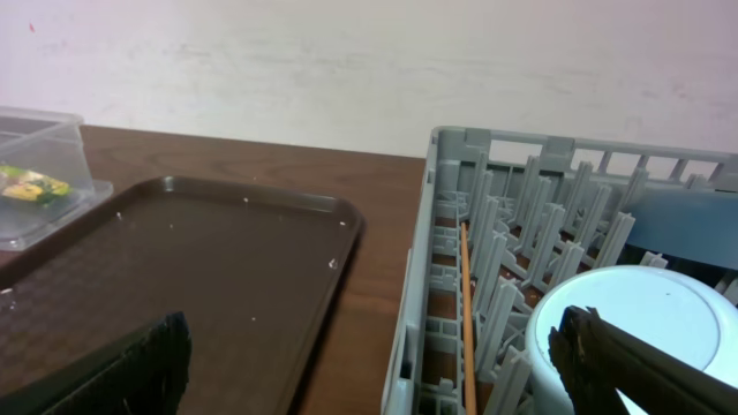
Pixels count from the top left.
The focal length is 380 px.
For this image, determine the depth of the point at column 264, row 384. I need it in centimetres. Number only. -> 26.3
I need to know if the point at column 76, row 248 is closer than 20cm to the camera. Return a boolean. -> False
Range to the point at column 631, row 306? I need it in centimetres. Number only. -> 20.7
